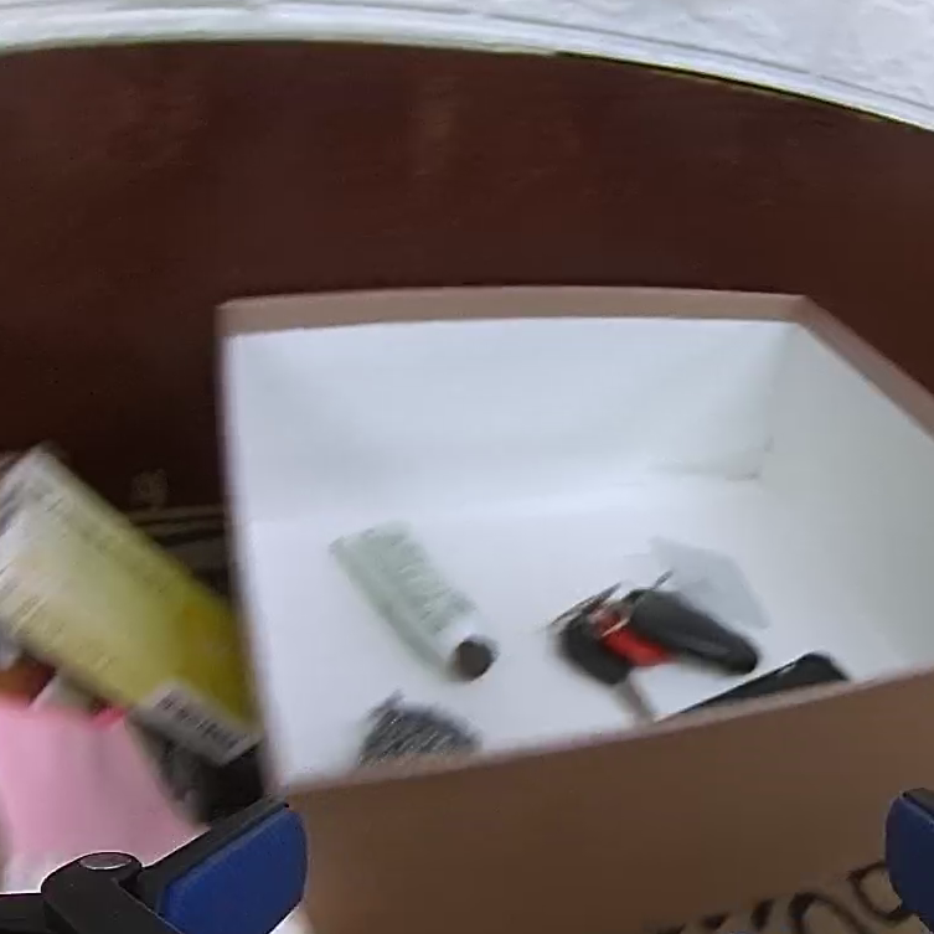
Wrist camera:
Prompt: On screen, must the brown box at pixel <686, 806> move down or up to reach the yellow-green carton at pixel <104, 595>?
a) up b) down
Response: a)

Prompt: Direction in the image for moving the pink packet to the small pale tube? Select up or down.
a) down b) up
Response: b)

Prompt: Is the small pale tube on the right-hand or left-hand side of the pink packet in this picture?
a) right b) left
Response: a)

Prompt: For the small pale tube to reach the pink packet, which depth direction relative to the camera is needed: farther or closer?
a) farther b) closer
Response: b)

Prompt: Which way across the photo must the small pale tube be dragged so that it reaches the yellow-green carton at pixel <104, 595>? Select right or left.
a) right b) left
Response: b)

Prompt: Is the small pale tube supposed to come closer to the camera or go farther from the camera to get to the yellow-green carton at pixel <104, 595>?
a) farther b) closer
Response: b)

Prompt: To bring the brown box at pixel <686, 806> to the yellow-green carton at pixel <104, 595>, is the motion to the right or to the left in the image?
a) right b) left
Response: b)

Prompt: Does the small pale tube have a width below 57mm?
a) No b) Yes
Response: b)

